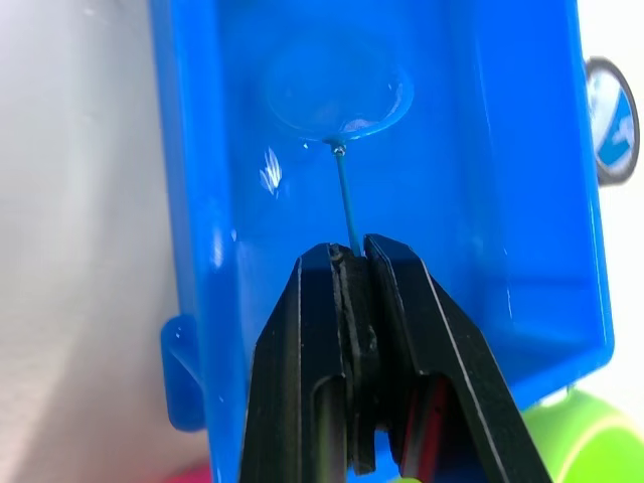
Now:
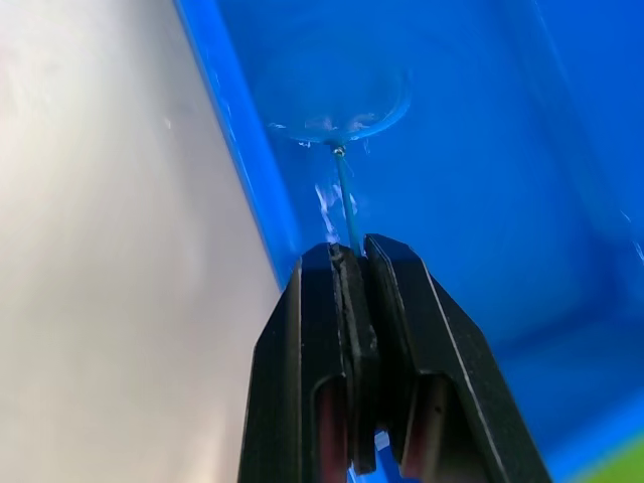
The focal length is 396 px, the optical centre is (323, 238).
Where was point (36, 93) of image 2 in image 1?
out of view
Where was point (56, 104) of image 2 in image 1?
out of view
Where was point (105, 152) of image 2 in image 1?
out of view
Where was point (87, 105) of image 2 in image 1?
out of view
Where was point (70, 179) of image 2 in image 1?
out of view
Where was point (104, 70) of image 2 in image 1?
out of view
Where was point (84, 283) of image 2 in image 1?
out of view
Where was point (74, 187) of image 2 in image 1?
out of view
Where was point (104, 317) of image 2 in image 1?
out of view
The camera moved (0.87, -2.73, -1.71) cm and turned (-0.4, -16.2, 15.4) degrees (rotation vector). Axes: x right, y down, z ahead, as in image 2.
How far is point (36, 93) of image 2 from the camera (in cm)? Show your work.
Same point in image 1: out of view, so can't triangulate
Estimated depth ≈ 17.1 cm
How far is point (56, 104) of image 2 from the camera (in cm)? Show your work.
Same point in image 1: out of view, so can't triangulate
Estimated depth ≈ 17.3 cm
